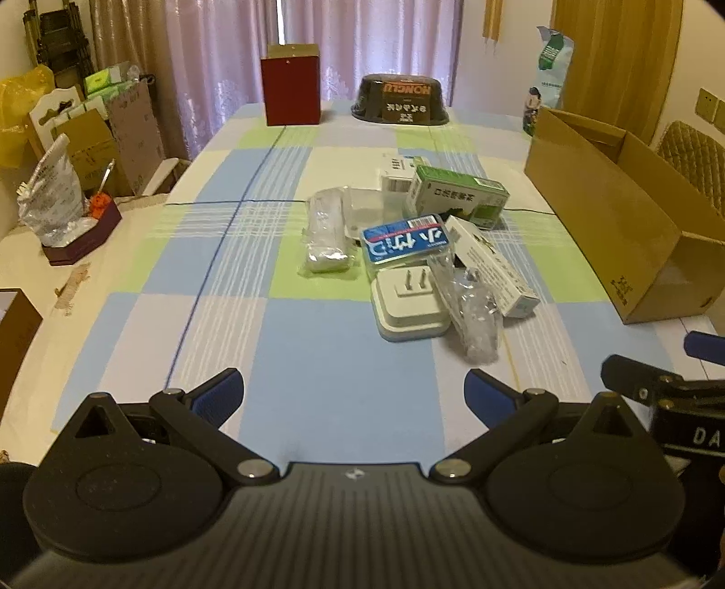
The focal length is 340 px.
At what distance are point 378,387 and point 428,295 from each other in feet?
0.278

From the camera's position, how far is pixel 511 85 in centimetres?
84.1

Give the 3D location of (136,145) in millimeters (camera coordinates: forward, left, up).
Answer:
(990, 820, 541)

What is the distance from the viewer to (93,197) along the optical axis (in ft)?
2.706

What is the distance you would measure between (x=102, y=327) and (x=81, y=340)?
462 mm

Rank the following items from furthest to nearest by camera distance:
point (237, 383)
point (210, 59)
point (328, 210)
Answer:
point (210, 59)
point (328, 210)
point (237, 383)

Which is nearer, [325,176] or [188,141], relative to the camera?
[325,176]

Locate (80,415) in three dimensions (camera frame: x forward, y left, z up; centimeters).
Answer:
(6.4, 7.5, -3.4)

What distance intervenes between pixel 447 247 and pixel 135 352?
30.6 cm

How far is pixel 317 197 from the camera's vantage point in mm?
410

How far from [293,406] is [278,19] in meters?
1.596

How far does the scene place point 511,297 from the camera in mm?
272

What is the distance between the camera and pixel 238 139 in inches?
22.48

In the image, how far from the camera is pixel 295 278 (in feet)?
1.082

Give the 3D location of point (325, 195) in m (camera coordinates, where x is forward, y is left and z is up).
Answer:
(0.406, 0.037, 0.115)

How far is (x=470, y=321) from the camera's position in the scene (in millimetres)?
242

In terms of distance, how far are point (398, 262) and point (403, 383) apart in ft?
0.362

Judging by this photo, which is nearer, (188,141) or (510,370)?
(510,370)

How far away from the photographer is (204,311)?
298 millimetres

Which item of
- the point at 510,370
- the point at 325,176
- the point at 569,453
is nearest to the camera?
the point at 569,453

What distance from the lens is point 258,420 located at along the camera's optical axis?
230 mm

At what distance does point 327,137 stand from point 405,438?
1.712 ft

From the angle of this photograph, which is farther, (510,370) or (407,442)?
(510,370)
